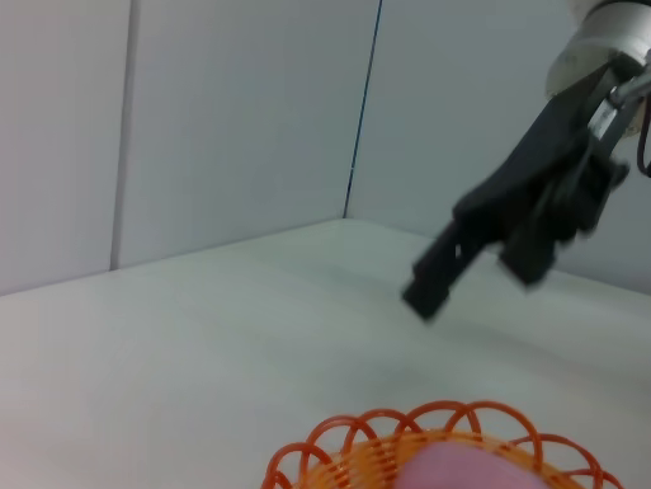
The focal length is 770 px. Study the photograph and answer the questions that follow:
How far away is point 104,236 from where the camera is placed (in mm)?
579

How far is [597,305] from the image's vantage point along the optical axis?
2.365 feet

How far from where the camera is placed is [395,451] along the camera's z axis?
32.3 centimetres

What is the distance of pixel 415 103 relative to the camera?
84.2 cm

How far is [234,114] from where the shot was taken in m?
0.67

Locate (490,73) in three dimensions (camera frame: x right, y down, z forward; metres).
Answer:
(0.170, -0.177, 0.804)

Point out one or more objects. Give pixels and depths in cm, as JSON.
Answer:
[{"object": "basket", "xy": [312, 482], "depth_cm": 29.2}]

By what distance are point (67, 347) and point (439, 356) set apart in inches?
9.60

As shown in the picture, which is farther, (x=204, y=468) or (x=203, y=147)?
(x=203, y=147)

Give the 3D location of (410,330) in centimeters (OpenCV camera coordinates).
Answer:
(6.3, 6.4, 57.3)

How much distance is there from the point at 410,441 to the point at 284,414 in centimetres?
10.5

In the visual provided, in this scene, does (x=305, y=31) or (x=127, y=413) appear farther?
(x=305, y=31)

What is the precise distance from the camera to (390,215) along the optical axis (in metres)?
0.88

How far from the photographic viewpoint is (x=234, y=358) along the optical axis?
0.47 m

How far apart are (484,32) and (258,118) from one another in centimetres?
26.6

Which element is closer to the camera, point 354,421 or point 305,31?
point 354,421

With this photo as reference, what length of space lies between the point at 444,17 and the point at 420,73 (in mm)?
61

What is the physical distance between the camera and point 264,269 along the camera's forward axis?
26.09 inches
